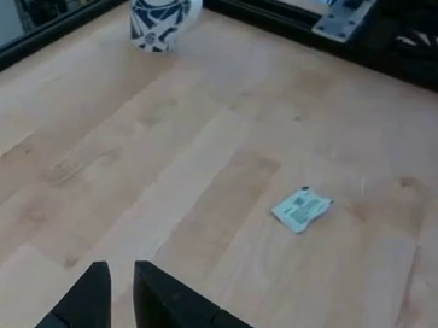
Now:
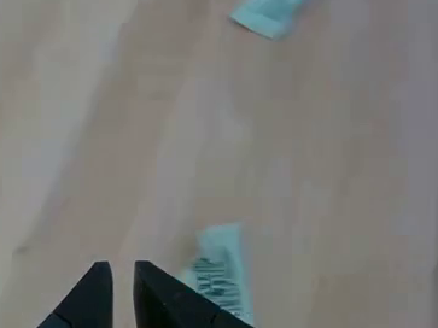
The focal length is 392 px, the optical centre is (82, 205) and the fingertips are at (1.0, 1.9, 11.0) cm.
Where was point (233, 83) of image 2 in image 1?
[265, 252]
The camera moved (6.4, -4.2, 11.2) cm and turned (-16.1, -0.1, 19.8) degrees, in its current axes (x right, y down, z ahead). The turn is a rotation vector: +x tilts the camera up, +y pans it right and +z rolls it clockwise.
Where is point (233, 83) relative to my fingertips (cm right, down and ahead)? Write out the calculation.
In image 1: (265, 252)
Lens distortion: small
With the camera's turn undone = (265, 252) rotated by (16.1, 0.1, -19.8) degrees = (257, 76)
Disparity in x = 257 - 233 = 24 px
Pixels from centre = 257 - 82 = 175 px
Depth = (focal length × move right - pixels from centre × move ahead) / disparity = (392 × 6.4 - 175 × 11.2) / 24 = (2508.8 - 1960) / 24 = 548.8 / 24 = 22.9 cm
Right of the camera = (x - centre x) × depth / focal length = (233 - 82) × 22.9 / 392 = 8.8 cm
Down from the camera = (y - centre y) × depth / focal length = (83 - 205) × 22.9 / 392 = -7.1 cm
From the fingertips = (right, down, depth) - fingertips = (8.8, -7.1, 22.9) - (1.0, 1.9, 11.0) = (7.8, -9.0, 11.9) cm
Between the fingers? no
